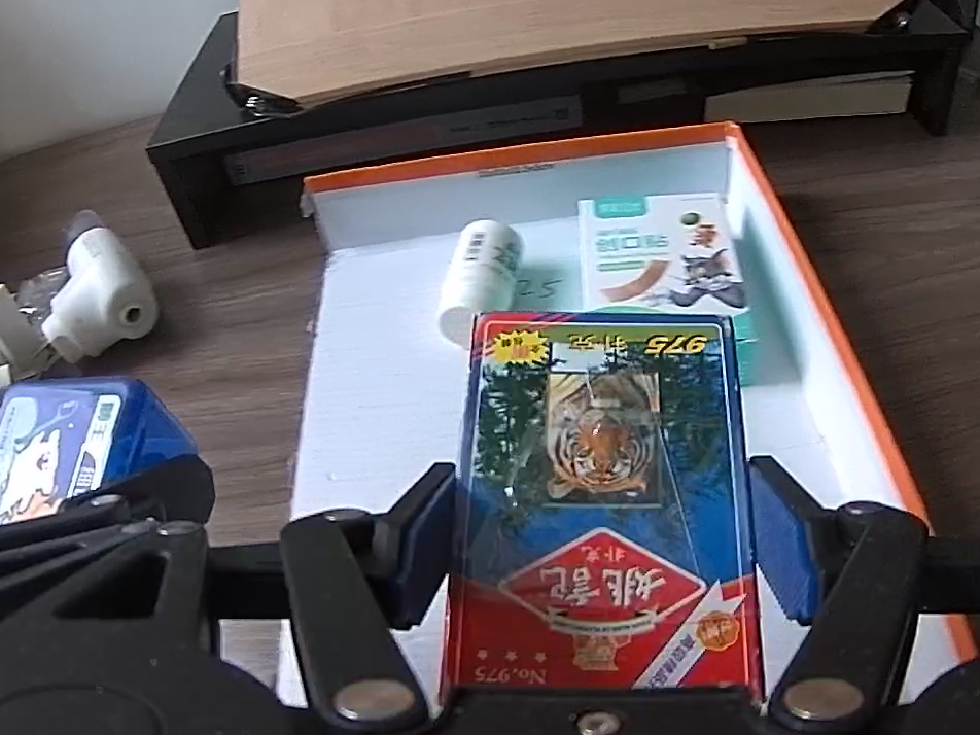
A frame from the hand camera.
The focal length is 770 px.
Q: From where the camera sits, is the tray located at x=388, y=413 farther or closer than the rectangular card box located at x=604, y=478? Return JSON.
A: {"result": "farther"}
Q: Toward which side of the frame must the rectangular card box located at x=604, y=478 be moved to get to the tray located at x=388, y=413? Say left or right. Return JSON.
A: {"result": "left"}
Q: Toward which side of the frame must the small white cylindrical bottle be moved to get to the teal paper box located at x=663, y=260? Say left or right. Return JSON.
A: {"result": "right"}
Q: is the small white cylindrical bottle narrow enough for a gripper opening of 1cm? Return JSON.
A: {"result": false}
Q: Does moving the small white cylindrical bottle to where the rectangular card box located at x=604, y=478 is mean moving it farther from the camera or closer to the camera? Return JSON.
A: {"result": "closer"}
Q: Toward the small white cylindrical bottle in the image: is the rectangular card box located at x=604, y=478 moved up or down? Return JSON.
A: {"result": "up"}
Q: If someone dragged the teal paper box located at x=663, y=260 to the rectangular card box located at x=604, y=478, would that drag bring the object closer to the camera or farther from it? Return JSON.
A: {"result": "closer"}
